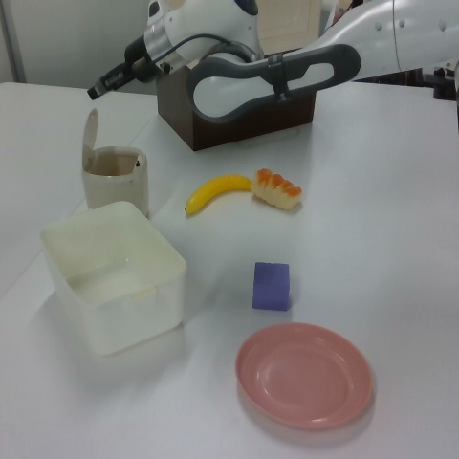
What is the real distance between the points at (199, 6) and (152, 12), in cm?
12.7
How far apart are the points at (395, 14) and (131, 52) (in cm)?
42.7
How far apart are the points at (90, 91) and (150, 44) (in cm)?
18.6
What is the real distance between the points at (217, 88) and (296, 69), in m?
0.119
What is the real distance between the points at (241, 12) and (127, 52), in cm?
22.4
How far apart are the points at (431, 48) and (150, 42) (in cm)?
43.0
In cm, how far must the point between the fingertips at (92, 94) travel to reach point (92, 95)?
1.8
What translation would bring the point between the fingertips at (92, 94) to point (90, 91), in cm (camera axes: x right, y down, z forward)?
-0.2, -0.1, -1.9
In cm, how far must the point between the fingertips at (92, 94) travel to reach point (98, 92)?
3.0
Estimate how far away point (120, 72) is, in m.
1.038
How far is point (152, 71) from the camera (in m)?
1.015
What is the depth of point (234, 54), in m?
0.918
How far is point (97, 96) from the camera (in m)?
1.124
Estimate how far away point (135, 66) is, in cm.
101.7
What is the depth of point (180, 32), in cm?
94.4
